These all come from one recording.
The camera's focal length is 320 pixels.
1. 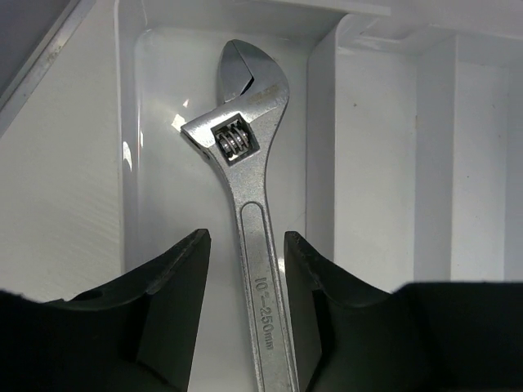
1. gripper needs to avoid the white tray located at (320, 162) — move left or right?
left
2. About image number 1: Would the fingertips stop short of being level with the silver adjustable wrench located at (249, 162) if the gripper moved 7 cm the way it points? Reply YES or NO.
NO
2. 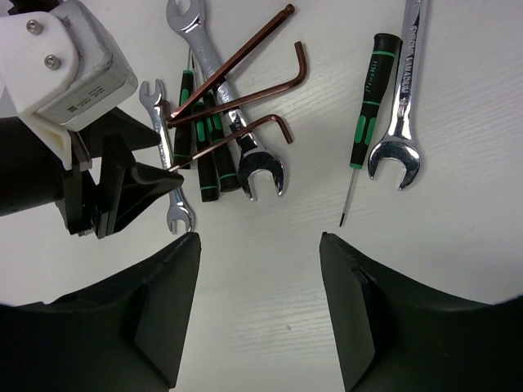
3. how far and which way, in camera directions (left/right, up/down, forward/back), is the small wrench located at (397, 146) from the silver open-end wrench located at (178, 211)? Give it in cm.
18.4 cm right, 5.3 cm up, 10.2 cm back
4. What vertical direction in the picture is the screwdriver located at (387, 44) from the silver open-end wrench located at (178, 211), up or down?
up
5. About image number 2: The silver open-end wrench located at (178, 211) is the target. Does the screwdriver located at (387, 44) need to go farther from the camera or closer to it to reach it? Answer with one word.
farther
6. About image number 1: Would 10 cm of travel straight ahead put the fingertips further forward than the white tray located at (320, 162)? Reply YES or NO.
YES
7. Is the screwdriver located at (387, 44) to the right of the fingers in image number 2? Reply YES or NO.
YES
